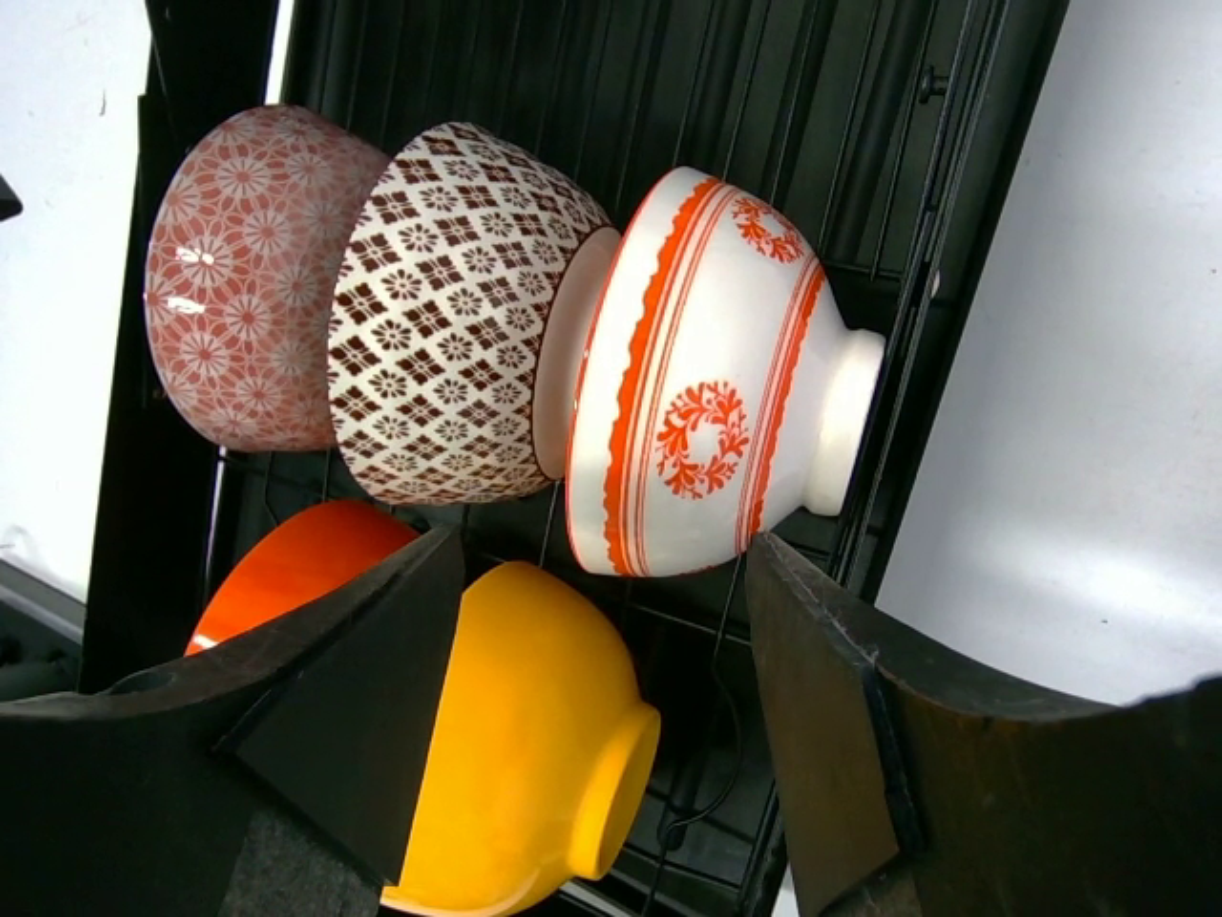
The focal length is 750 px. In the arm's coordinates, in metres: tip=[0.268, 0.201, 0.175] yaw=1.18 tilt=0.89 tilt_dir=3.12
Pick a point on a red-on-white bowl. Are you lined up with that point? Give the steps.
Red-on-white bowl: pixel (728, 383)
Where the gripper would land if lowered straight down: (653, 527)
Gap right in the image ≈ 0.018 m
Gap up in the image ≈ 0.033 m
Image right, in the arm's axes = (cos(yaw), sin(yaw)) = (cos(1.18), sin(1.18)) = (0.381, 0.925)
Image up, in the arm's axes = (-sin(yaw), cos(yaw)) = (-0.925, 0.381)
Move = gap right × image right + gap up × image up = 0.018 × (0.381, 0.925) + 0.033 × (-0.925, 0.381) = (-0.024, 0.029) m
Target = tip + move = (0.268, 0.201) + (-0.024, 0.029) = (0.244, 0.230) m
Distance to move = √((-0.024)² + 0.029²) = 0.038 m
Lined up (within 0.02 m)? 0.038 ≥ 0.02, so no
